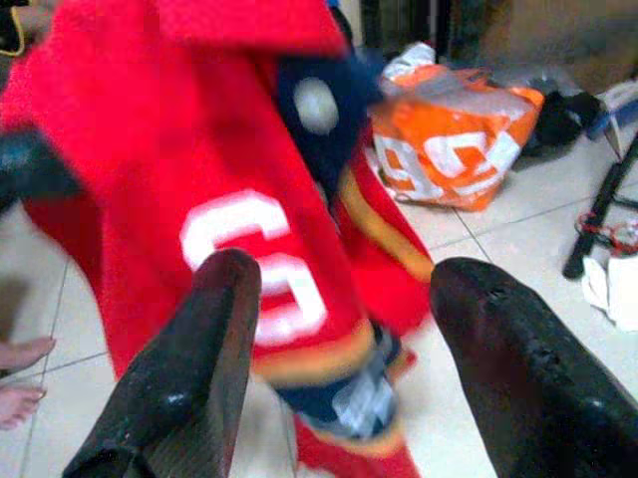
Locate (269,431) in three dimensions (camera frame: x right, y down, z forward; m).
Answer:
(-0.101, 0.402, 0.821)

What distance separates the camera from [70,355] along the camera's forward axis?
1034mm

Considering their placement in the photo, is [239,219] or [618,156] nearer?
[239,219]

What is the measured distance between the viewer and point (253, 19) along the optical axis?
0.450 feet

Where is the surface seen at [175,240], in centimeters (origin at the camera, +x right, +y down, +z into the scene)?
(-6.8, 0.2, 19.1)

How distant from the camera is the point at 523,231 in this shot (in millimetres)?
966

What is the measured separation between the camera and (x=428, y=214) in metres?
1.067

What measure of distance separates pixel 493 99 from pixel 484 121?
63mm

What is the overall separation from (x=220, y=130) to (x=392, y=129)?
2.809 feet

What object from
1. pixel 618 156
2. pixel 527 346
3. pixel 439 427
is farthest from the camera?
pixel 618 156

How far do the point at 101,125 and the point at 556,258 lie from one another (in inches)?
38.48

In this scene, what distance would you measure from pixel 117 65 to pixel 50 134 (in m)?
0.042

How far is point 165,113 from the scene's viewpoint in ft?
0.543

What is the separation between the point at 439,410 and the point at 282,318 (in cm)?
66.6

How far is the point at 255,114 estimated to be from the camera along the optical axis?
0.172m

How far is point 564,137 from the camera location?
3.354 feet

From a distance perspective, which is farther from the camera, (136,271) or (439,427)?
(439,427)

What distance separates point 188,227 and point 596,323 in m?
0.899

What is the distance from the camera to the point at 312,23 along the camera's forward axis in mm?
144

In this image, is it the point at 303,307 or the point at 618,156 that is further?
the point at 618,156

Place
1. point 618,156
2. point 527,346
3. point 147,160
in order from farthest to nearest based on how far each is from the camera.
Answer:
point 618,156 → point 147,160 → point 527,346

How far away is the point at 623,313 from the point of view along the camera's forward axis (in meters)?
0.790

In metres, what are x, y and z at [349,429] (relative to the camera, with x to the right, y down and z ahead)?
(0.026, 0.169, 0.348)
